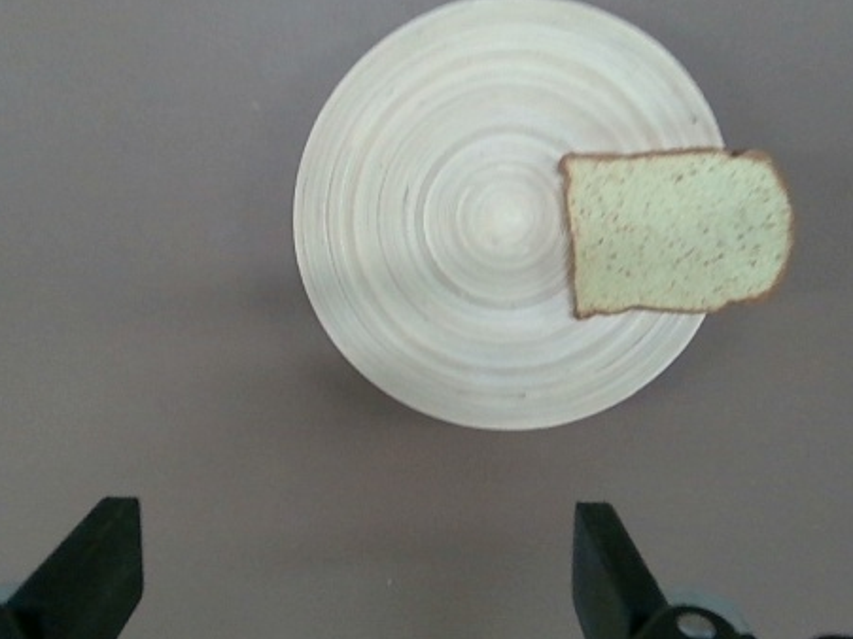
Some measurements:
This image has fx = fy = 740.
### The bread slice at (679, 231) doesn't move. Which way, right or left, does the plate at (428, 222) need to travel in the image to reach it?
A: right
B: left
A: right

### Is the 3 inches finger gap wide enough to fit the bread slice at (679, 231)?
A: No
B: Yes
A: No

